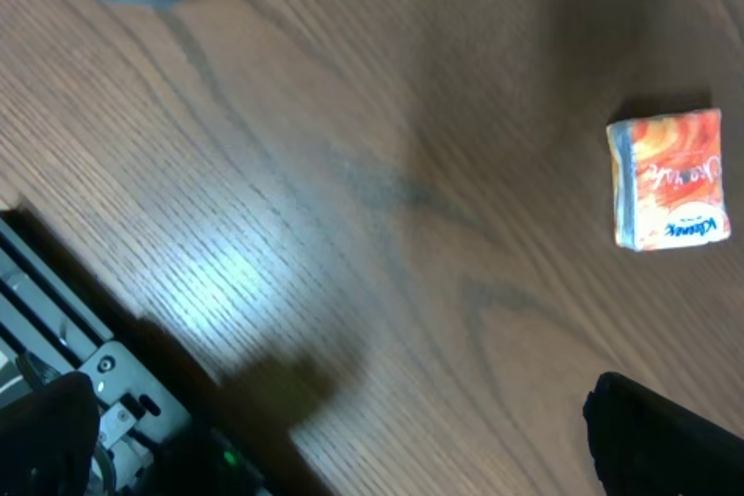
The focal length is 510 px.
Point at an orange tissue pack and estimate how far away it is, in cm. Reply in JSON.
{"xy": [666, 146], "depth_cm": 27.1}
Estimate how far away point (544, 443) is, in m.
0.317
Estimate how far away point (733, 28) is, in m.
0.296
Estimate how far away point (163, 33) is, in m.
0.310
